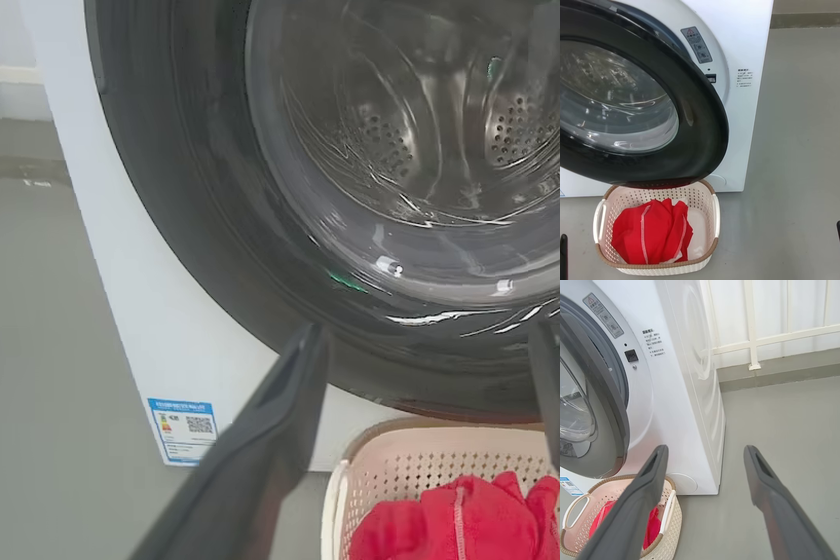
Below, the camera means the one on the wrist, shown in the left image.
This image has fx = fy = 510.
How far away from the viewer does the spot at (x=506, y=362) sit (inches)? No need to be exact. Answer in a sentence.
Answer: From where the picture was taken, the spot at (x=506, y=362) is about 16 inches away.
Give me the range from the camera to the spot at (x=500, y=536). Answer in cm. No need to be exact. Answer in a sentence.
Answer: From the lens, the spot at (x=500, y=536) is about 39 centimeters away.
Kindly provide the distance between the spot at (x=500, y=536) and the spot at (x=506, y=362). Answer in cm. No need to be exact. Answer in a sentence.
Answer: The estimated distance from the spot at (x=506, y=362) to the spot at (x=500, y=536) is 14 centimeters.
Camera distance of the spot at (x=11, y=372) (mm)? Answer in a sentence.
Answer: The depth of the spot at (x=11, y=372) is 841 millimeters.
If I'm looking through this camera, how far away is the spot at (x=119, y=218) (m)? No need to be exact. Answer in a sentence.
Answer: The spot at (x=119, y=218) appears at a camera distance of 0.46 meters.
